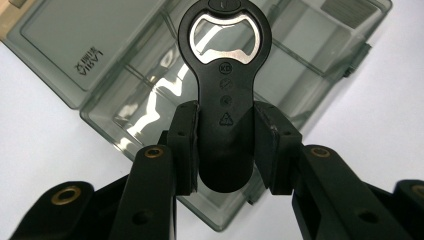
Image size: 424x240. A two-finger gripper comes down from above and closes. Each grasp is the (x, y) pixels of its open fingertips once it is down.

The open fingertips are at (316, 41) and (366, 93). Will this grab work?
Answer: Yes

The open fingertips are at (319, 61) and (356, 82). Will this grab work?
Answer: Yes

